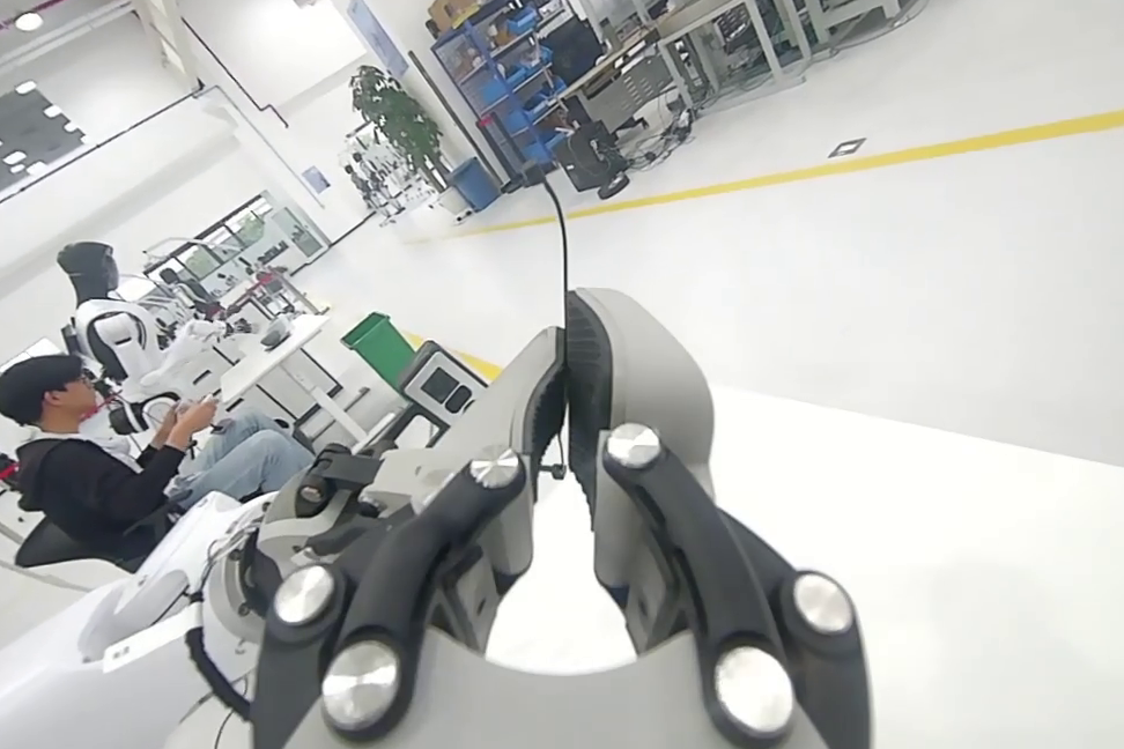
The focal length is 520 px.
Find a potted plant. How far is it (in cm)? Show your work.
Location: (382, 101)
Opposite edges: (355, 75), (440, 160)
Size in pixels = √((440 − 355)² + (160 − 75)²) = 120 px
Real size ≈ 115.2 cm
Distance from the camera = focal length × real size ÷ size in pixels = 520 × 115.2 ÷ 120 = 499.2 cm
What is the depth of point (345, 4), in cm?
478.1
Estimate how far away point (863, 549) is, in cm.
35.2
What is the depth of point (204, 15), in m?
5.437
